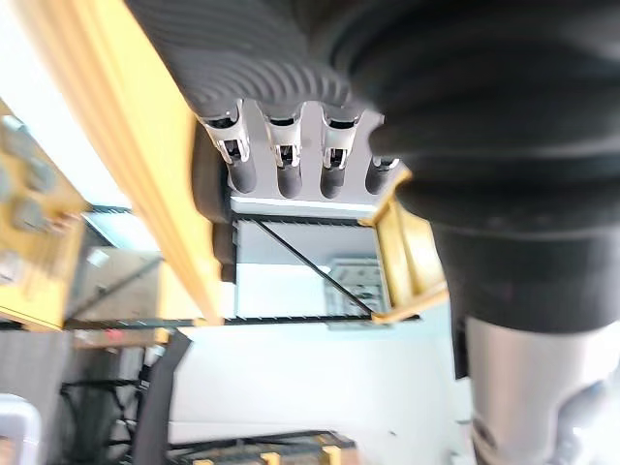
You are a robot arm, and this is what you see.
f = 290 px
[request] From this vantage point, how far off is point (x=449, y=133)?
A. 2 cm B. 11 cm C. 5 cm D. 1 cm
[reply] C. 5 cm
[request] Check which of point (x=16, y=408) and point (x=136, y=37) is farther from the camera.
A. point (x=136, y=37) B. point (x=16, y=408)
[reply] B. point (x=16, y=408)
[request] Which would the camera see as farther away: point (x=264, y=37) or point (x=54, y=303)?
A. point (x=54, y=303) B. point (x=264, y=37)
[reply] A. point (x=54, y=303)
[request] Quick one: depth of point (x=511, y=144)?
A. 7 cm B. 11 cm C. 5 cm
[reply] C. 5 cm
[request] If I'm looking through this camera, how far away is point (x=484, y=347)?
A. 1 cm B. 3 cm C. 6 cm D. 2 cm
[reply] C. 6 cm
